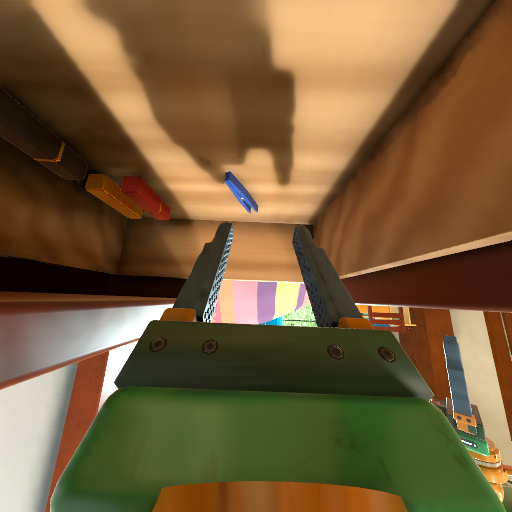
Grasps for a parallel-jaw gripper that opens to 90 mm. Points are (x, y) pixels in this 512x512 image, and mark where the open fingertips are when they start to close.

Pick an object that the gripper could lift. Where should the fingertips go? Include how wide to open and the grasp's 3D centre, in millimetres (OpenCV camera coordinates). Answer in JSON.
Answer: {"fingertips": [[229, 195], [257, 190]], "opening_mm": 35, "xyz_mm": [-15, -71, 213]}

